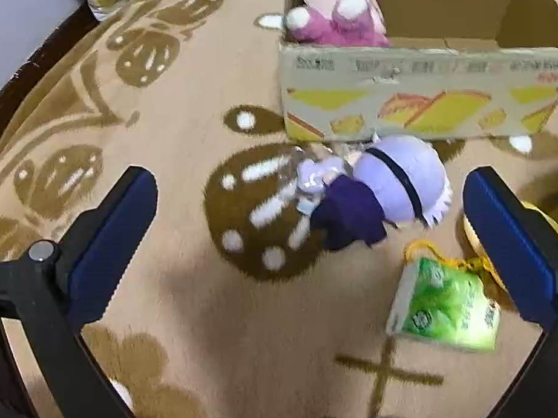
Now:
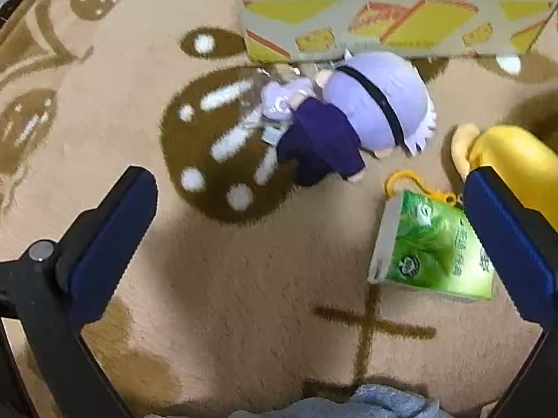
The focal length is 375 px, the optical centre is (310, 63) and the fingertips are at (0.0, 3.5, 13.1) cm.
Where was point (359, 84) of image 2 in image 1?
[385, 165]
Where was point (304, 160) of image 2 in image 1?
[333, 229]
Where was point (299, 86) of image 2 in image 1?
[332, 164]
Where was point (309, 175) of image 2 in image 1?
[337, 242]
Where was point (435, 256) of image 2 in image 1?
[446, 312]
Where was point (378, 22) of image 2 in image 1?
[404, 110]
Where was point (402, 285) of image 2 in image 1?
[416, 336]
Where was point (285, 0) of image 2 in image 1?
[324, 90]
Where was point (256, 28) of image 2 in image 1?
[297, 112]
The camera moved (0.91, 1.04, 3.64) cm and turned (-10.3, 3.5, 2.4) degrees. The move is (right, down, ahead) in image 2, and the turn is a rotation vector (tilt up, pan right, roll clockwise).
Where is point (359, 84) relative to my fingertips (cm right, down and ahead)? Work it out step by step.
In image 1: (385, 165)
Lens distortion: small
Corrected for the turn = (385, 165) rotated by (10.3, -3.5, -2.4) degrees = (362, 92)
Shift in y = 92 - 84 = 8 px, too small to triangulate
Depth by eye ≈ 23.2 cm
Right of the camera = (x - centre x) · depth / focal length = (359 - 310) · 23.2 / 375 = 3.0 cm
Down from the camera = (y - centre y) · depth / focal length = (84 - 63) · 23.2 / 375 = 1.3 cm
Offset = (right, down, depth) - fingertips = (3.0, 1.3, 23.2) - (0.0, 3.5, 13.1) = (3.0, -2.2, 10.1) cm
Between the fingers? no
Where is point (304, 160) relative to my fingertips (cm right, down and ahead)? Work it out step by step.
In image 1: (333, 229)
Lens distortion: too large to triangulate
Depth by eye ≈ 22.9 cm
Right of the camera = (x - centre x) · depth / focal length = (304 - 310) · 22.9 / 375 = -0.4 cm
Down from the camera = (y - centre y) · depth / focal length = (160 - 63) · 22.9 / 375 = 5.9 cm
Offset = (right, down, depth) - fingertips = (-0.4, 5.9, 22.9) - (0.0, 3.5, 13.1) = (-0.4, 2.4, 9.8) cm
Between the fingers? no
